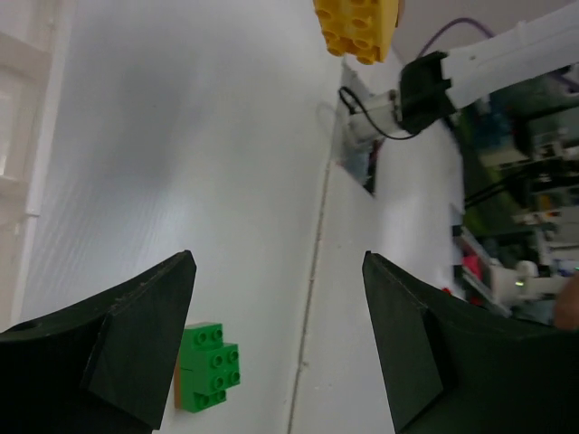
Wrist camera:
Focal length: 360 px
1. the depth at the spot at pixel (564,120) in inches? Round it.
about 158 inches
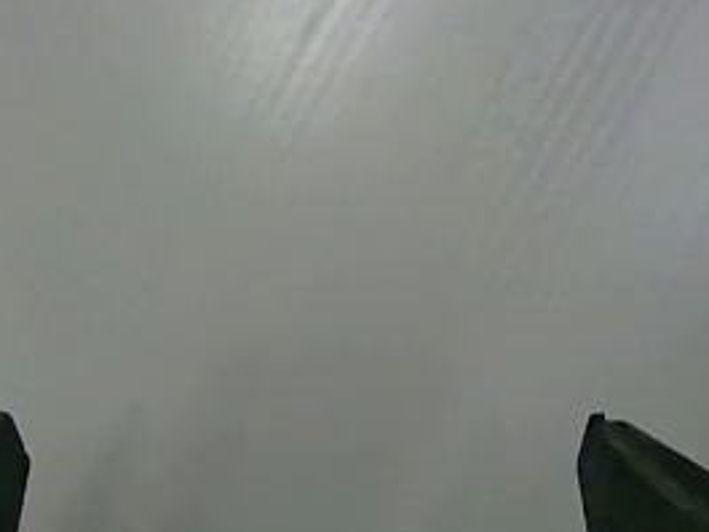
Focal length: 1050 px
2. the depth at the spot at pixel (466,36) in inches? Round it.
about 10 inches
